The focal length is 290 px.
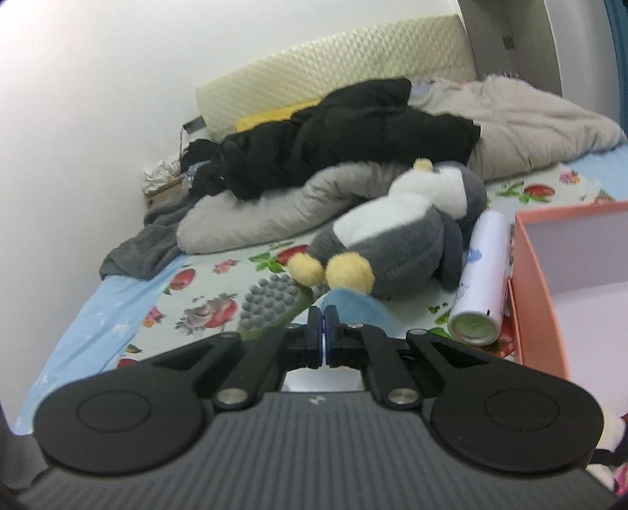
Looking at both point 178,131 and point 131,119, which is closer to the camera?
point 131,119

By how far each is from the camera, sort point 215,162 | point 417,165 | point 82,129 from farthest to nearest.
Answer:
1. point 82,129
2. point 215,162
3. point 417,165

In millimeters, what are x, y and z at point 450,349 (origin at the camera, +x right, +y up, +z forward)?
(43, -35, 84)

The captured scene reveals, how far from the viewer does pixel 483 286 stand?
0.875ft

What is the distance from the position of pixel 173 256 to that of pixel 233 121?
4.436 feet

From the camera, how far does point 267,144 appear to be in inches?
25.14

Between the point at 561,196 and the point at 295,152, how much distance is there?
1.851 feet

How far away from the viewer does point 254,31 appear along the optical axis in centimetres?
149.4

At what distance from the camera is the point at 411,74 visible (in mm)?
1507

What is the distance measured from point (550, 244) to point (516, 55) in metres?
2.046

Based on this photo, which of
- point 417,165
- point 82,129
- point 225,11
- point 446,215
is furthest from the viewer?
point 225,11

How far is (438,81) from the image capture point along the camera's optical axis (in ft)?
3.311

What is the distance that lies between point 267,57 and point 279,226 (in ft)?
4.938

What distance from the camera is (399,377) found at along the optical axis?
0.069 m

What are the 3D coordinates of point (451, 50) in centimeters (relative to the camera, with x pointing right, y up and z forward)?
(83.7, 122.1, 139.5)

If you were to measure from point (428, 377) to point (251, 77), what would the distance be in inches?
76.04

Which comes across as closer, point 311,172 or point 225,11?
point 311,172

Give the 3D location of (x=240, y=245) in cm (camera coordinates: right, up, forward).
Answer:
(-17.0, -0.3, 61.8)

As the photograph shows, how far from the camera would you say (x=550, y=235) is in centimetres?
23.1

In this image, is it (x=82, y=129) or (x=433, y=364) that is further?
(x=82, y=129)

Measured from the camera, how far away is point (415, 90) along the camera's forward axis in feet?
2.994

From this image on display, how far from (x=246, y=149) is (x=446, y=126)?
1.451 feet

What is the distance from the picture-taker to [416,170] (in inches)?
15.90
